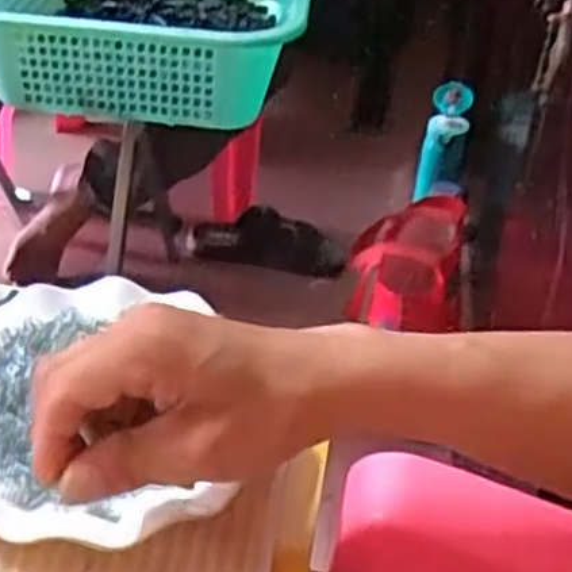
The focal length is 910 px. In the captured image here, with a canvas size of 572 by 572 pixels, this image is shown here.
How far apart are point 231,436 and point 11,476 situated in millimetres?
131

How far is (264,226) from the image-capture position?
1.525m

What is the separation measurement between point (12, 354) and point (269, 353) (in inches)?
7.41

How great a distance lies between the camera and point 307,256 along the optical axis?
5.109 feet

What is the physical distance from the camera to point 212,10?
97.8 cm

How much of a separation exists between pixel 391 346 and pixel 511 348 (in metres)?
0.053

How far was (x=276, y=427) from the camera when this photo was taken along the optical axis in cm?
36.5

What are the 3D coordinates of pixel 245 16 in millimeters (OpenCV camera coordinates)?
(-45, -293, 977)

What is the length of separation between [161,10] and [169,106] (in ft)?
0.757

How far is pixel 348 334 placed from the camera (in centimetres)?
38.9

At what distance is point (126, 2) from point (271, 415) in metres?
0.708

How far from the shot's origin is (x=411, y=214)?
1189 millimetres

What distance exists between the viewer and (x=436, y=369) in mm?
399

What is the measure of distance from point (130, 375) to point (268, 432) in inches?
2.42

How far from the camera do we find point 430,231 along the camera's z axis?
3.877ft

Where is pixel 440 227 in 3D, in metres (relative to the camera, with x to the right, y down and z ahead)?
(0.191, -0.075, 1.182)

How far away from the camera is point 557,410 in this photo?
1.350 ft

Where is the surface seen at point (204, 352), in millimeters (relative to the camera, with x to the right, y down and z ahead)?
(-31, 25, 343)
